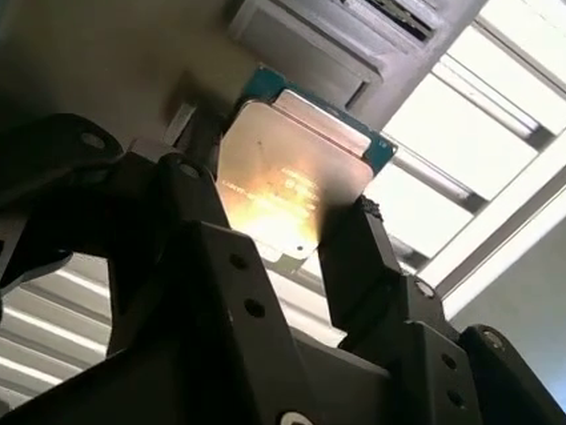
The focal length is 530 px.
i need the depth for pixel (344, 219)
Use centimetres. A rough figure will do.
15
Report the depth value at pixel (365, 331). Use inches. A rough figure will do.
5
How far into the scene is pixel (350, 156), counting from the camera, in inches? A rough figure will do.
6
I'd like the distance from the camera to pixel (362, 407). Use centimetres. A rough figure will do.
8
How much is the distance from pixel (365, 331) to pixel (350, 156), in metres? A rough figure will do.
0.05
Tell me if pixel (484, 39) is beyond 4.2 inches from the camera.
yes
